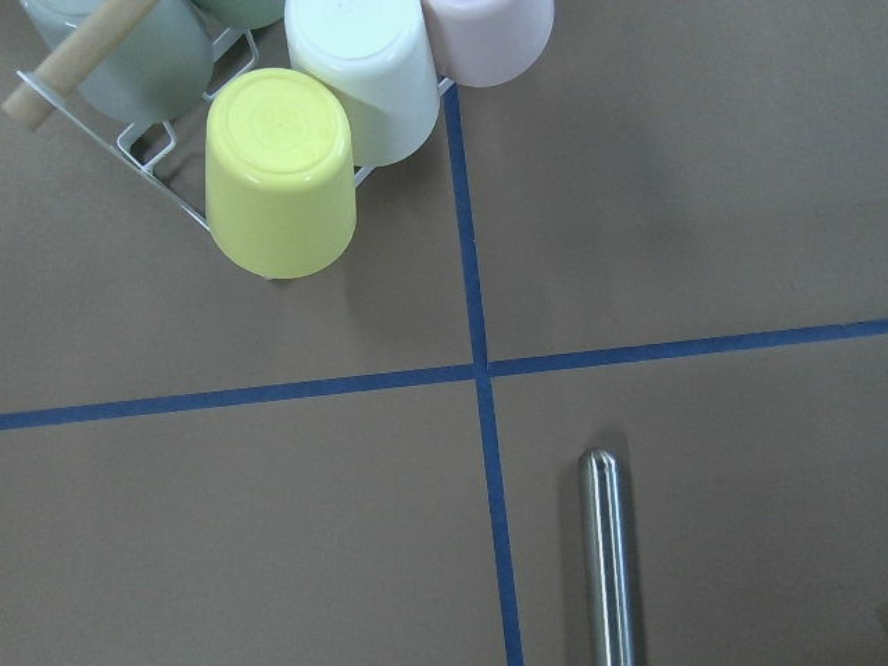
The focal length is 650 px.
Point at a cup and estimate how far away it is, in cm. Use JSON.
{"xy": [282, 207], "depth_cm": 26.9}
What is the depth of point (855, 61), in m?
0.428
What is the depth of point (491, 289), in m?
0.413
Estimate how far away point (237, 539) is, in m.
0.397
